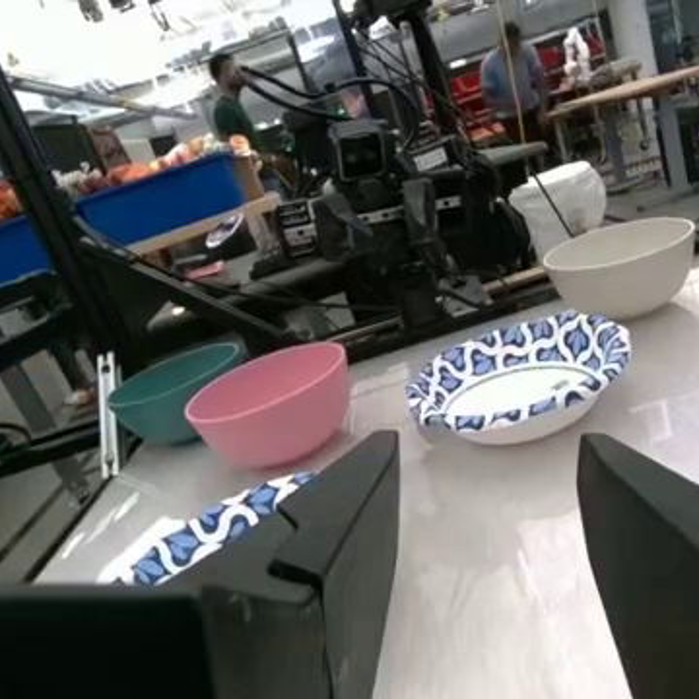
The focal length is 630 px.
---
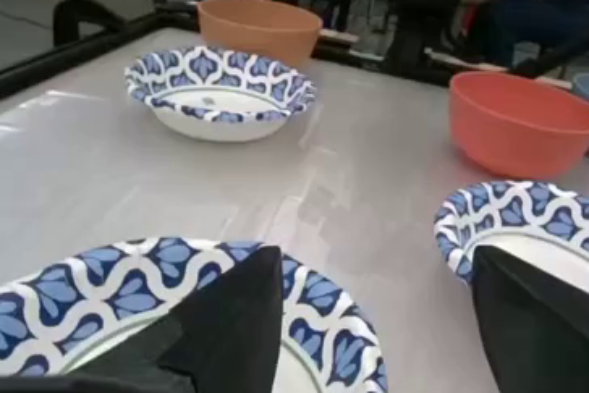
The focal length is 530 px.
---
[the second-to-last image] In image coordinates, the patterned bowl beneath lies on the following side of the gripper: left.
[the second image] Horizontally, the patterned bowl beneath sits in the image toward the left.
